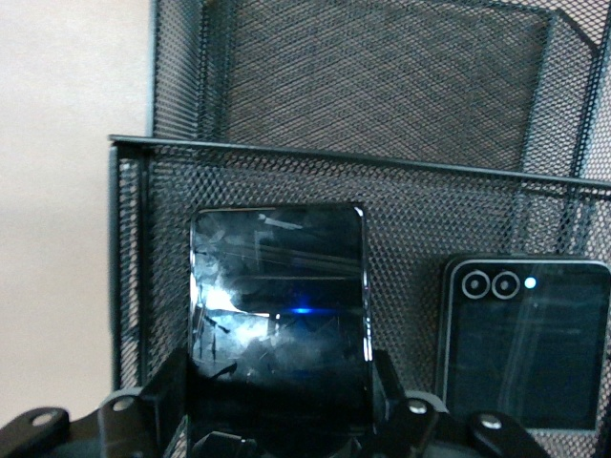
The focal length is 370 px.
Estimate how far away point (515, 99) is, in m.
0.285
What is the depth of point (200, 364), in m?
0.141
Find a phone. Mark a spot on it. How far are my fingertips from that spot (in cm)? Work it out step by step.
Where the fingertips would meet: pixel (283, 364), depth ≈ 16.4 cm
Phone: pixel (281, 323), depth ≈ 14.1 cm
Forward = object depth - fingertip depth = 14.1 - 16.4 = -2.3 cm
Right of the fingertips ≈ 0.1 cm
Down from the fingertips ≈ -2.4 cm
Distance = √(forward² + right² + down²) = √((-2.3)² + 0.1² + (-2.4)²) = 3.3 cm
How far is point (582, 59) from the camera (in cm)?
24.1
